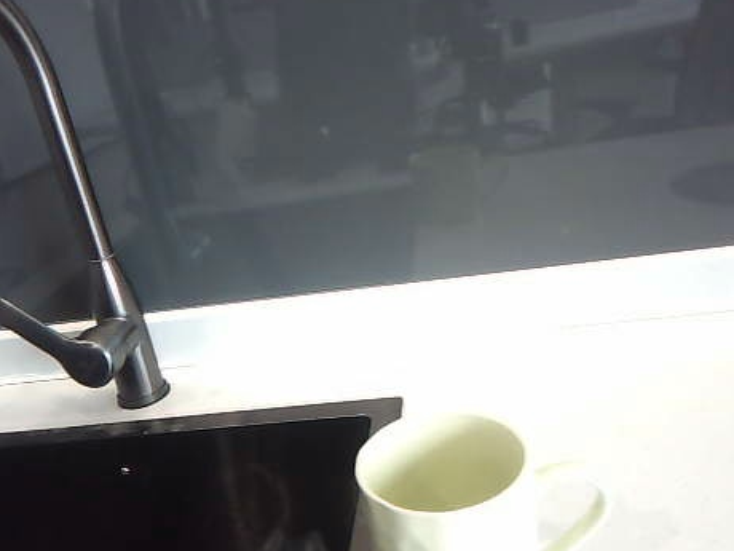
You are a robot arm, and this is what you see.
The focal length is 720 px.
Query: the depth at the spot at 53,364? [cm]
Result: It's roughly 75.3 cm from the lens.
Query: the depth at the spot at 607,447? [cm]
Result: It's roughly 50.4 cm from the lens.
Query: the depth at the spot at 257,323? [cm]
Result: It's roughly 71.0 cm from the lens.
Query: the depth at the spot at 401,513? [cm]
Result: It's roughly 34.0 cm from the lens.
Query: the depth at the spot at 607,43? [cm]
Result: It's roughly 61.4 cm from the lens.
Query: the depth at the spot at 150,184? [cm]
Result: It's roughly 69.0 cm from the lens.
